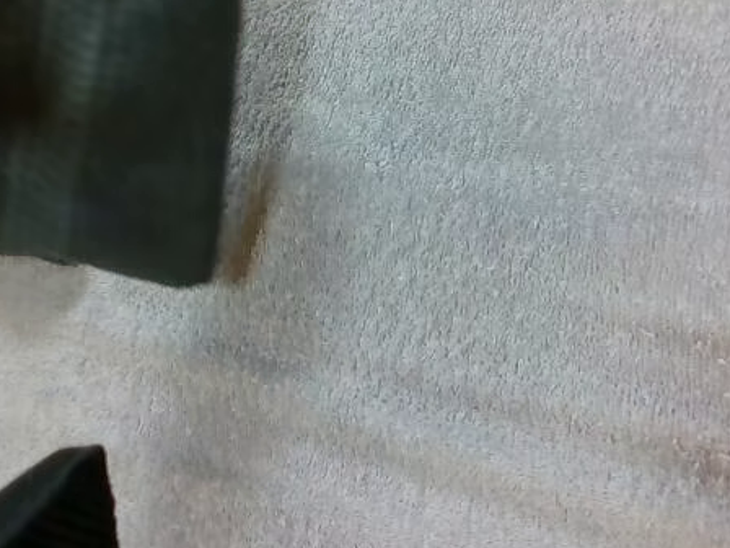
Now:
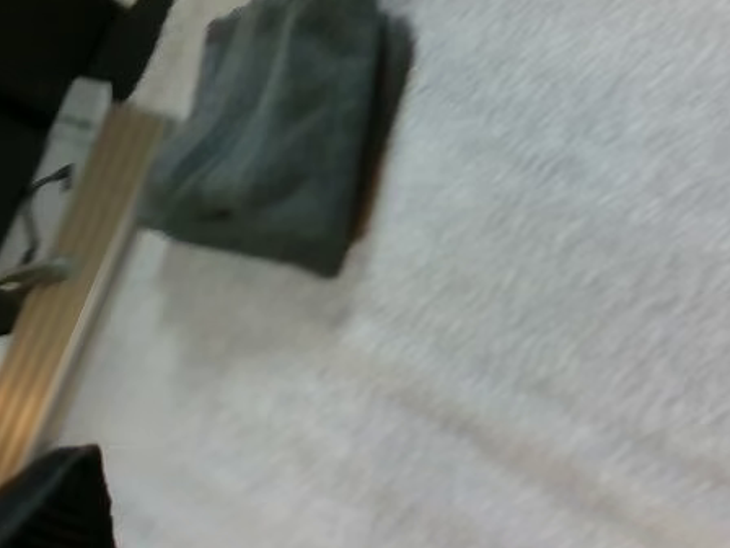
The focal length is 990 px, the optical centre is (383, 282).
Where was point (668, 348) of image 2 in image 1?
[416, 285]
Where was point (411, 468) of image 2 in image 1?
[184, 446]
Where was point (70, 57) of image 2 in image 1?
out of view
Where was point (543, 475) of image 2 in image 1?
[314, 429]
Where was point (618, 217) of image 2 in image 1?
[357, 165]
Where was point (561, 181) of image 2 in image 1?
[299, 136]
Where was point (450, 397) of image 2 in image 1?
[216, 367]
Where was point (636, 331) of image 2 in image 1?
[385, 274]
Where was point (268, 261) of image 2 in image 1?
[10, 256]
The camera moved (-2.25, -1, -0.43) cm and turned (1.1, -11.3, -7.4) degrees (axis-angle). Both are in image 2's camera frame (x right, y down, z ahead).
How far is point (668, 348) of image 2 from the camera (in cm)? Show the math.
Match in image 1: (416, 285)
Lens distortion: small
Corrected for the turn = (416, 285) rotated by (-1.1, 11.3, 7.4) degrees = (613, 322)
Disparity in x = 613 - 668 = -55 px
Pixels from centre = 613 - 383 = 230 px
Depth = (focal length * move right - pixels from centre * move ahead) / disparity = (990 * (-2.25) - 230 * (-0.43)) / (-55) = (-2227.5 - (-98.9)) / (-55) = -2128.6 / (-55) = 38.7 cm
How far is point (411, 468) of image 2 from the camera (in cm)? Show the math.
Match in image 1: (184, 446)
Lens distortion: small
Corrected for the turn = (184, 446) rotated by (-1.1, 11.3, 7.4) degrees = (361, 448)
Disparity in x = 361 - 411 = -50 px
Pixels from centre = 361 - 383 = -22 px
Depth = (focal length * move right - pixels from centre * move ahead) / disparity = (990 * (-2.25) - (-22) * (-0.43)) / (-50) = (-2227.5 - 9.46) / (-50) = -2236.96 / (-50) = 44.7 cm
